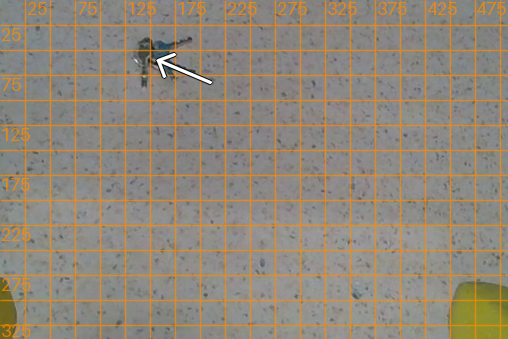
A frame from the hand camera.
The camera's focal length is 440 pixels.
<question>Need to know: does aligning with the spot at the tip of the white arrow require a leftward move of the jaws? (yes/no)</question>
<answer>Yes</answer>
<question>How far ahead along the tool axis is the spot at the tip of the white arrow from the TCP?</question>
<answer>245 millimeters</answer>
